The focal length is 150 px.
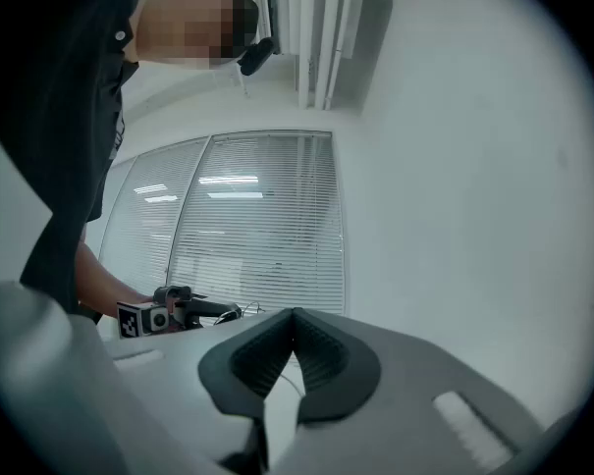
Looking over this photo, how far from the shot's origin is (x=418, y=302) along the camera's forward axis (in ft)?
1.677

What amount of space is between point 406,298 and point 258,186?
105.0cm

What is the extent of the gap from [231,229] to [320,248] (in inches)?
21.15

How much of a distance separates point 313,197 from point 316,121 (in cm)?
77.8

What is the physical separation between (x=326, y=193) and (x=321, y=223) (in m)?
0.209

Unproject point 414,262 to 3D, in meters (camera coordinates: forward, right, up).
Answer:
(0.570, 0.534, -0.115)

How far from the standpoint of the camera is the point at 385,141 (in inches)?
30.18

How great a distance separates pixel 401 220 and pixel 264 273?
773 millimetres

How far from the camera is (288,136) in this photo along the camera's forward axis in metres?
1.067

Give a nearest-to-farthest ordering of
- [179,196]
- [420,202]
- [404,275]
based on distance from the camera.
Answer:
[420,202], [404,275], [179,196]

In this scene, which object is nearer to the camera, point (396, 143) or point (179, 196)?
point (396, 143)

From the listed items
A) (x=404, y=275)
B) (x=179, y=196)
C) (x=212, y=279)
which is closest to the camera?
(x=404, y=275)

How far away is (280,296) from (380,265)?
1.792 ft

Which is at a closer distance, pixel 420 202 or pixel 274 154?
pixel 420 202

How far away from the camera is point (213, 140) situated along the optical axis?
107.6cm

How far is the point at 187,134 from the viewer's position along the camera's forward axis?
3.576 feet

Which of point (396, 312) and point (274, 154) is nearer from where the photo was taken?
point (396, 312)

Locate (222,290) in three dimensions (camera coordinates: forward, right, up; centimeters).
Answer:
(74.0, -40.9, -29.1)

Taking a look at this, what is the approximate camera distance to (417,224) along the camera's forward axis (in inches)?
22.05

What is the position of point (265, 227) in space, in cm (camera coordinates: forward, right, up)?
(84.4, -18.2, 6.0)

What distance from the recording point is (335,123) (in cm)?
106.6

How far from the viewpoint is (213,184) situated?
3.086 ft

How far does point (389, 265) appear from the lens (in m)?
0.707
